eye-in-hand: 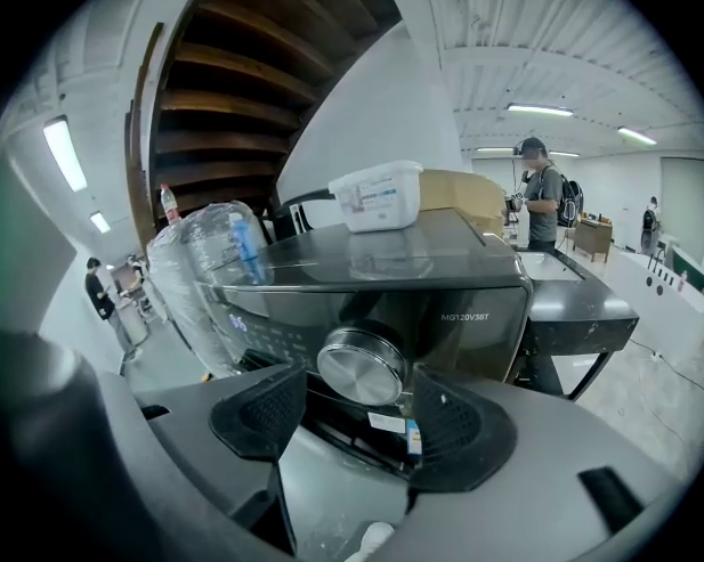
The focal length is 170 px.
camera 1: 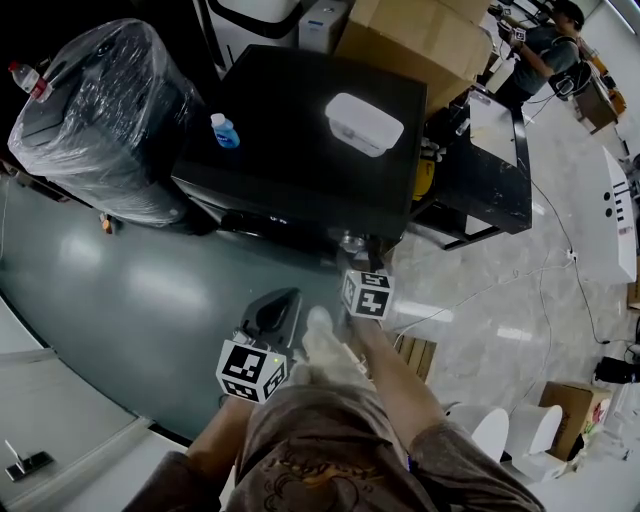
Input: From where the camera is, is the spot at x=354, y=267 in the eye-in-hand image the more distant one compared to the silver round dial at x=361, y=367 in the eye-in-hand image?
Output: yes
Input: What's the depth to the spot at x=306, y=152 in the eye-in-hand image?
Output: ~1.370 m
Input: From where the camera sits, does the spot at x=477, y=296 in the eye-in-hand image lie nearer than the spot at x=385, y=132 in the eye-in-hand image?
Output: yes
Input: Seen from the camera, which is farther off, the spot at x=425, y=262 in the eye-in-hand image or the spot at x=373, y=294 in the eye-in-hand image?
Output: the spot at x=425, y=262 in the eye-in-hand image
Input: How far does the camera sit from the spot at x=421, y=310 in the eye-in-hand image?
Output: ~0.090 m
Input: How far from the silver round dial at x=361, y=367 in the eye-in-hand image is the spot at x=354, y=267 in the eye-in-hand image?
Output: ~0.073 m
